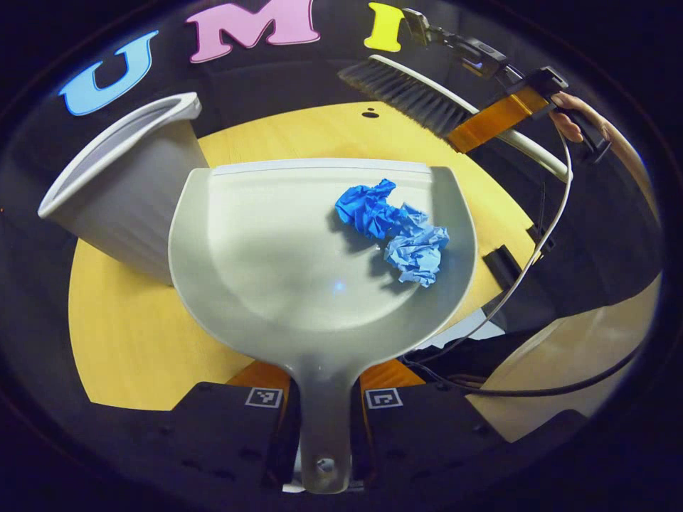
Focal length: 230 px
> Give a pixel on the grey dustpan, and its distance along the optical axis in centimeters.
(295,284), 14.3 centimetres
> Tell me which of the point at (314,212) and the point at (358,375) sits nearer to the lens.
The point at (358,375).
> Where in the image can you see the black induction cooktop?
Can't see any black induction cooktop.
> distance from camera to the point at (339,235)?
~15.3 centimetres.
